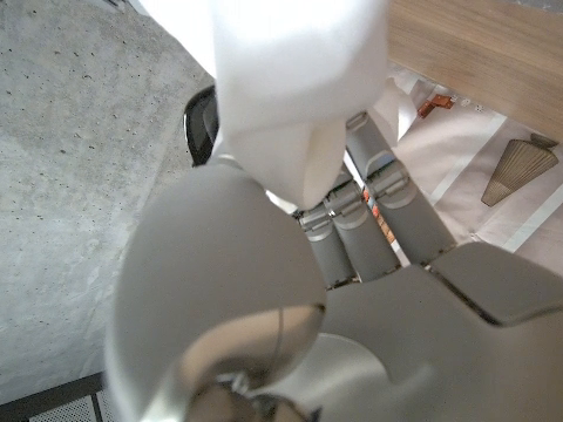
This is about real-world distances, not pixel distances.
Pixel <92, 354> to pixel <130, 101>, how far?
about 101.6 cm
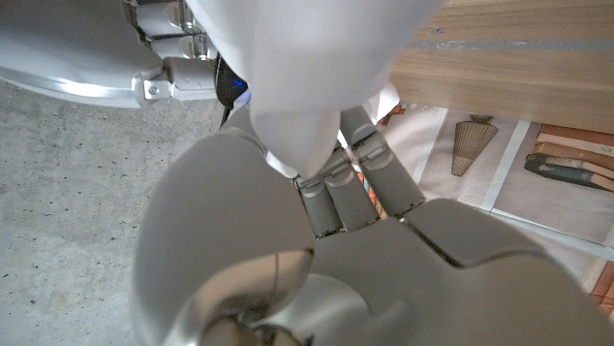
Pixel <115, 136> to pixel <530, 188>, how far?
about 97.1 cm
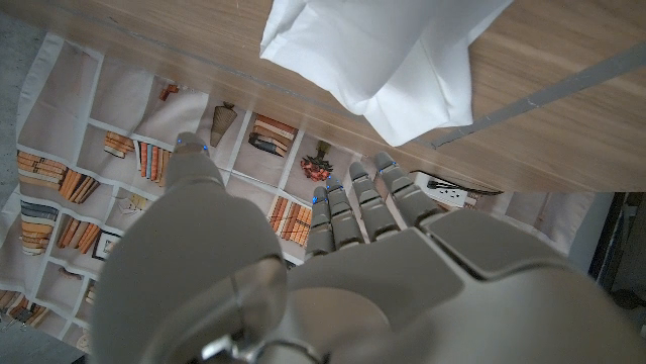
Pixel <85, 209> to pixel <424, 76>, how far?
about 104.4 cm
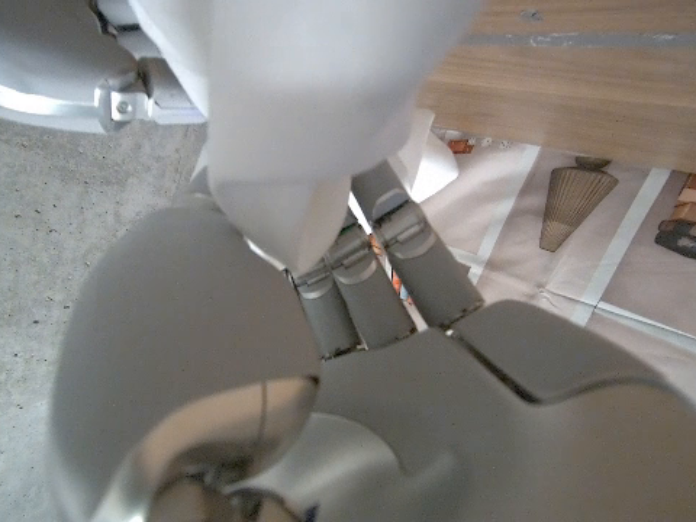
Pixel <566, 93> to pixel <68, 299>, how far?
about 89.6 cm
